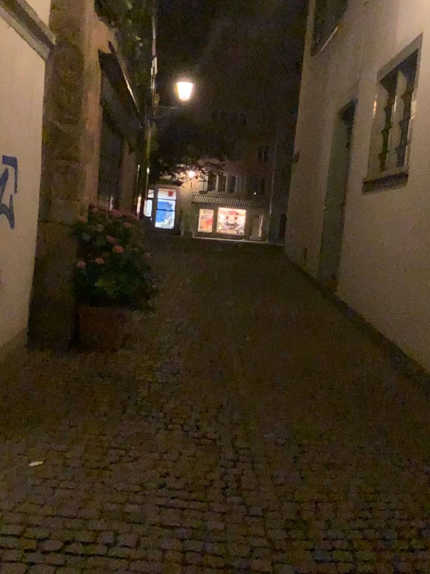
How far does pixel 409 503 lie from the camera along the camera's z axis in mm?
3642

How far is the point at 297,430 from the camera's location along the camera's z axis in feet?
15.2

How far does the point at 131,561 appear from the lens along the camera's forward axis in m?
2.93

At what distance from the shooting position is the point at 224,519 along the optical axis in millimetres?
3372

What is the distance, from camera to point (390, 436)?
4.54 meters

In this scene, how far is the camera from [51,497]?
11.1 feet

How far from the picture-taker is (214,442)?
14.2 ft

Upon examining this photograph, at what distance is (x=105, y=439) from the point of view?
4189 millimetres

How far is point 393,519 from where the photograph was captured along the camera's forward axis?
3.47 metres
